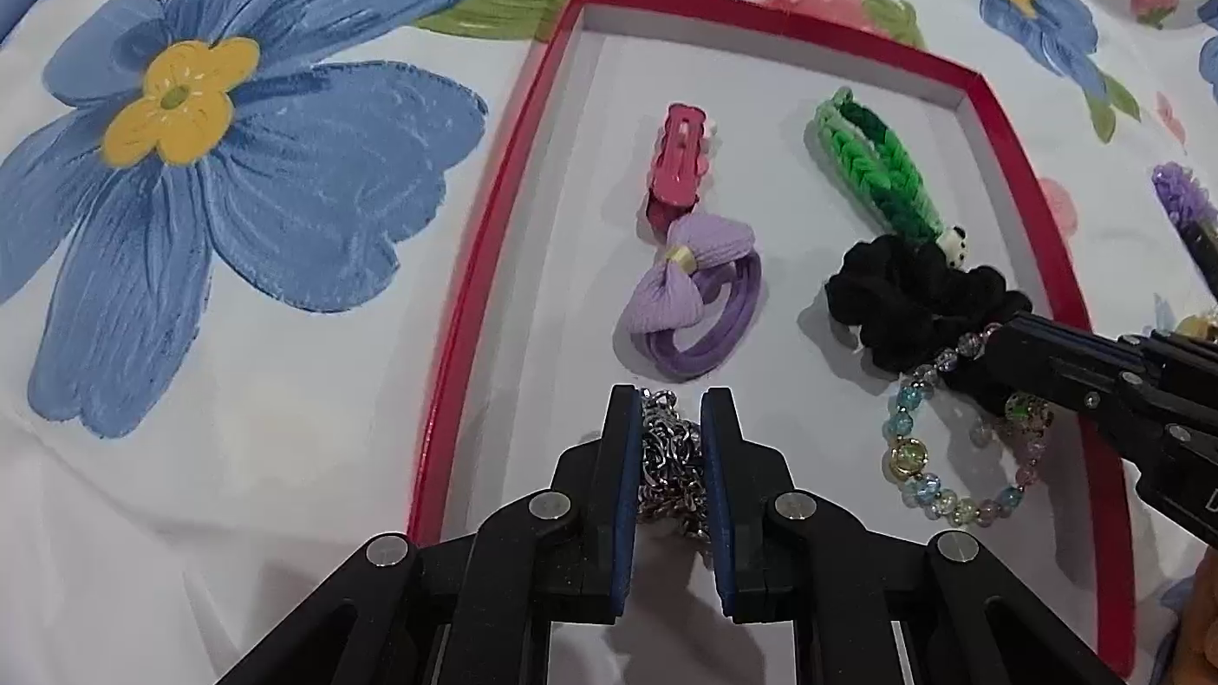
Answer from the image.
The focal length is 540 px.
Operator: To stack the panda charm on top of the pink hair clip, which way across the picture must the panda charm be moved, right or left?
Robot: left
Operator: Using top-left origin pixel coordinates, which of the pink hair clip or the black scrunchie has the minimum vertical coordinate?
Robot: the pink hair clip
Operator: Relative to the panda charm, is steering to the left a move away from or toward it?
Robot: away from
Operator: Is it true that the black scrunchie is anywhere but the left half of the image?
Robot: yes
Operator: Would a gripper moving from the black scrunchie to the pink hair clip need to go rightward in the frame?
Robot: no
